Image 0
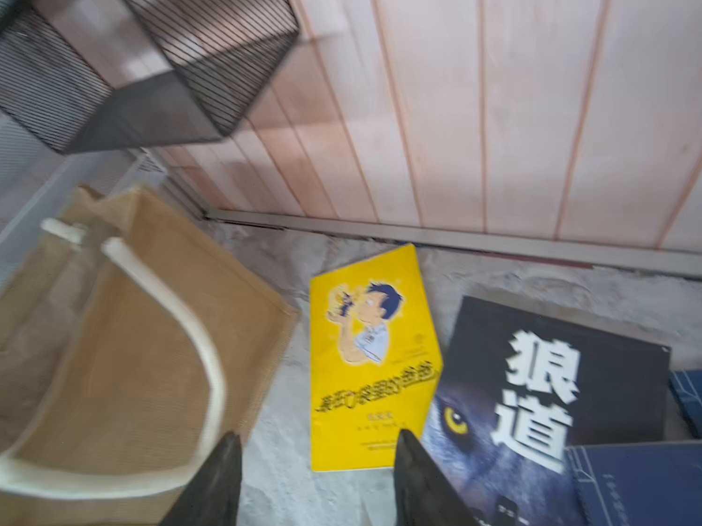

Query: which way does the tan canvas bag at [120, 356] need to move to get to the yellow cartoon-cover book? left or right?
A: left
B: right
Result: B: right
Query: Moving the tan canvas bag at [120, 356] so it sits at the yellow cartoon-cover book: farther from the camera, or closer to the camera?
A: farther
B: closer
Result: A: farther
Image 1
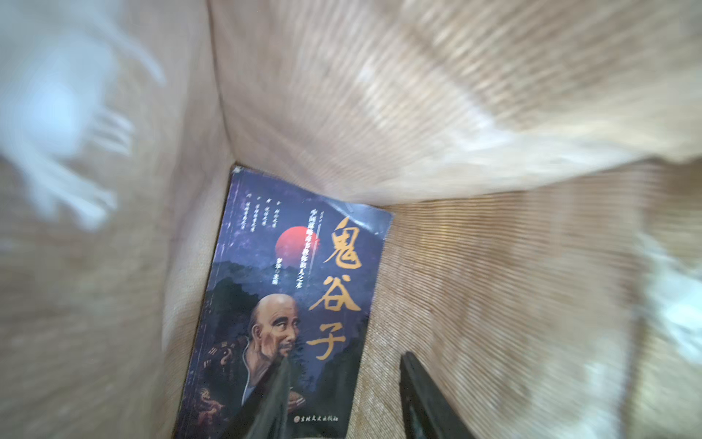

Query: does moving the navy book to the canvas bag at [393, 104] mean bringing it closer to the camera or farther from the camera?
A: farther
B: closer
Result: B: closer
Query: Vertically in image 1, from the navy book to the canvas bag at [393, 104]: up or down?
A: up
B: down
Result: A: up
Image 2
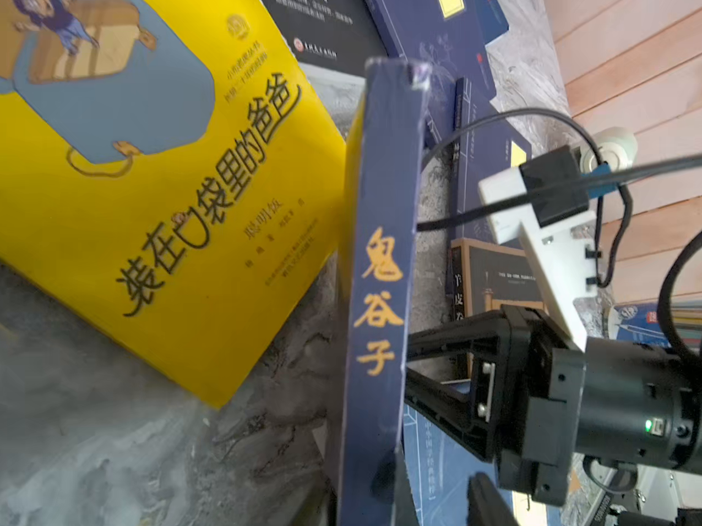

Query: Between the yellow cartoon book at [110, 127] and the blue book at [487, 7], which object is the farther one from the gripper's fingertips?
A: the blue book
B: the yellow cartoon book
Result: A: the blue book
